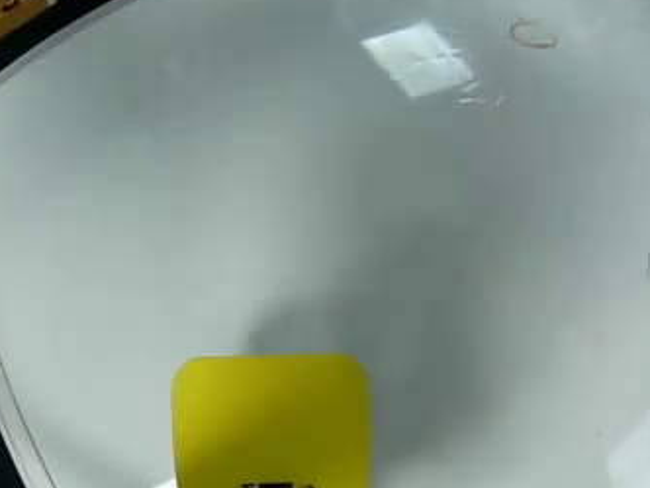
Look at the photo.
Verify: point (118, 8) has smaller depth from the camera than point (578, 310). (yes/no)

no

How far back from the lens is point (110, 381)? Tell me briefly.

Maybe 15.2 centimeters.

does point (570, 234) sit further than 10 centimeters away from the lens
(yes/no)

yes

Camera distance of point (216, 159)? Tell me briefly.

About 18.5 centimeters from the camera.

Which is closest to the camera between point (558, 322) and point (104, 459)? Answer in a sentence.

Point (104, 459) is nearer the lens.

